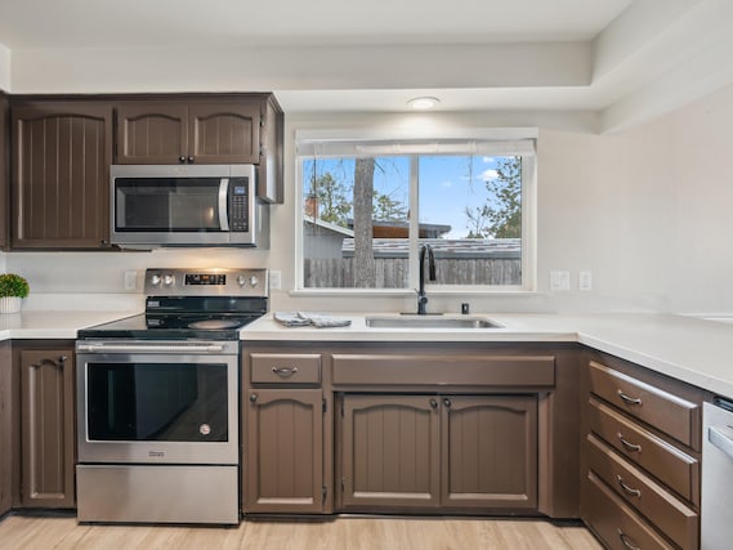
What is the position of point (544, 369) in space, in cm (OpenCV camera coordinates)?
(77, 41, 203)

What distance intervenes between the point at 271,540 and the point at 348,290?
4.32 feet

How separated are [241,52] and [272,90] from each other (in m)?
0.26

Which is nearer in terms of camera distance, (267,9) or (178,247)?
(267,9)

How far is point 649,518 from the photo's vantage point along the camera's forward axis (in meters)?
1.54

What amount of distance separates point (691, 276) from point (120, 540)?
317 centimetres

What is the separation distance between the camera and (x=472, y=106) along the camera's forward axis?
2.58 m

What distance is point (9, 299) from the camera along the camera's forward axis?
2.46 meters

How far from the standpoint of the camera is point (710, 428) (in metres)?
1.28

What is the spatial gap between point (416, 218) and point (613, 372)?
1380mm

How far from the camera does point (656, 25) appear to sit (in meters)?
1.81

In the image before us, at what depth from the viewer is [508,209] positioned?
2.77m

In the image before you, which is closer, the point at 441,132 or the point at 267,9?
the point at 267,9

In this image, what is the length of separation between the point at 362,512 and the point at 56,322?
5.59ft

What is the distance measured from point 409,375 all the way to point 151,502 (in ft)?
4.15

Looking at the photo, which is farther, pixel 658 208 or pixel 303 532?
pixel 658 208

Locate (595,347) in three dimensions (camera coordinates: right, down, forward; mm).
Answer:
(922, 290, 1891)

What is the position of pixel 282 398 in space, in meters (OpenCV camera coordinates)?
(-0.37, 0.55, 2.03)

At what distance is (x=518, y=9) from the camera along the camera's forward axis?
2038 millimetres

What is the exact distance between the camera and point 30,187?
2.32 m

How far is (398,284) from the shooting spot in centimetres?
278
